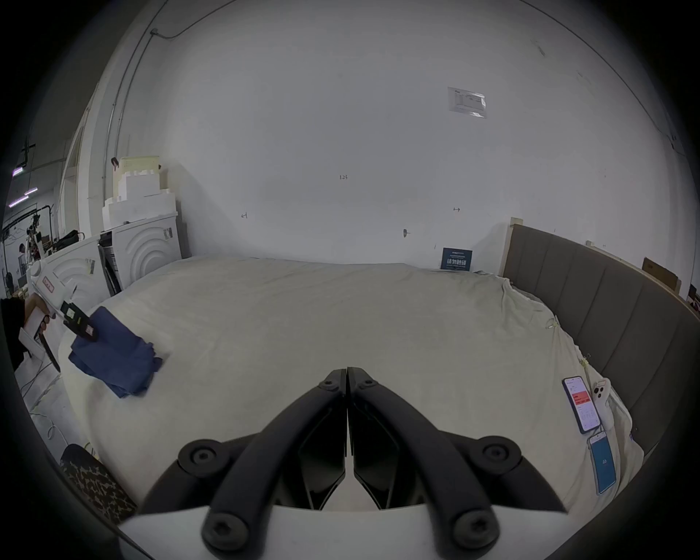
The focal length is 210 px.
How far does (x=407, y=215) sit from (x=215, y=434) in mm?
1128

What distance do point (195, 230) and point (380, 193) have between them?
1376mm

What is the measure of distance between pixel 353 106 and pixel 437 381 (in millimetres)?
1241

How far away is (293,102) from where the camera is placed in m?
0.873

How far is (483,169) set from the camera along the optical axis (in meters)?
0.854

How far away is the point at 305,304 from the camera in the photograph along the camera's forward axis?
2.177 ft

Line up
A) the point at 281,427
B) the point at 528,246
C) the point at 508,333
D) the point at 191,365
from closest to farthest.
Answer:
the point at 281,427, the point at 191,365, the point at 508,333, the point at 528,246

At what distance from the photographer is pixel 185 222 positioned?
126.6 centimetres

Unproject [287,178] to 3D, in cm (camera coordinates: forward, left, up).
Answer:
(105.1, 35.5, 58.2)

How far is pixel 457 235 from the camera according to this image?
1016 millimetres

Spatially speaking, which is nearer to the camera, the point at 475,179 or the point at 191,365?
the point at 191,365

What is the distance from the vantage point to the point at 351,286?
813 mm

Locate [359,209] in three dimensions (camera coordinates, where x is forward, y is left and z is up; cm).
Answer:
(105.9, -4.9, 37.8)

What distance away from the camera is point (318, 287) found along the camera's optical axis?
0.789 metres

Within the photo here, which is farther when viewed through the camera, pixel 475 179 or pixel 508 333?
pixel 475 179

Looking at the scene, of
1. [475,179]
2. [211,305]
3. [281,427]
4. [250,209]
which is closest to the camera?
[281,427]

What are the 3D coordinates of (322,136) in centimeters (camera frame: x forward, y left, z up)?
(93.9, 15.2, 77.6)

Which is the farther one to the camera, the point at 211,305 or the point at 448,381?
the point at 211,305

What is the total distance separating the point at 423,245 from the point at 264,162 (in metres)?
1.038

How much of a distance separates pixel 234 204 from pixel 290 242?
1.570 ft

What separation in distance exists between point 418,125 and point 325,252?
0.875m

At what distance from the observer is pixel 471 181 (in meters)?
0.893

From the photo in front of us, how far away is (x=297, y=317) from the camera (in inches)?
23.14
